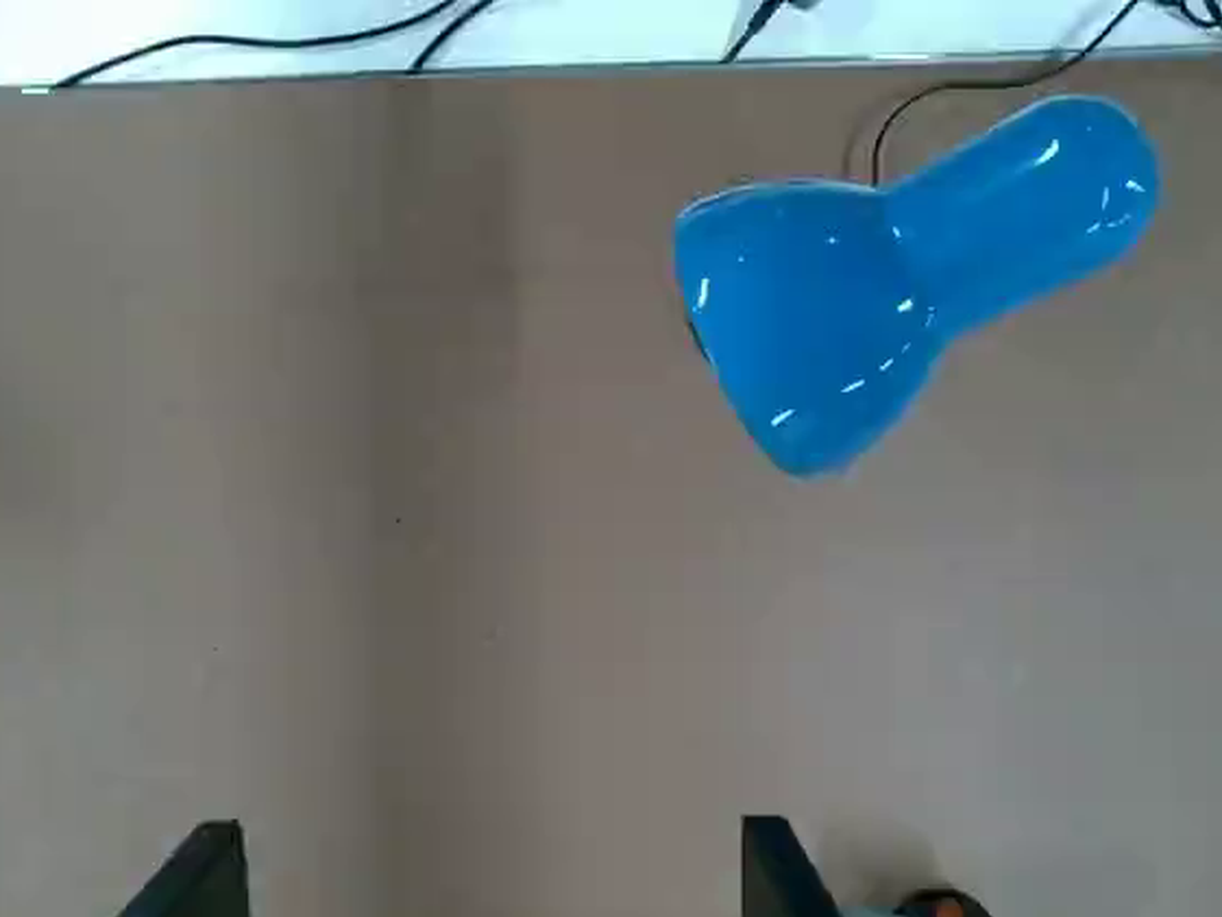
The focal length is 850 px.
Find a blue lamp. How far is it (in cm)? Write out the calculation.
Pixel: (828, 288)
Opposite edges: (703, 352), (1145, 226)
Size in pixels = √((1145 - 703)² + (352 - 226)²) = 460 px
Actual size ≈ 13.3 cm
Distance = focal length × actual size / size in pixels = 850 × 13.3 / 460 = 24.6 cm
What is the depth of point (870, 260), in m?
0.257
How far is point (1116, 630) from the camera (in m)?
0.581
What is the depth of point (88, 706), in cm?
57.8
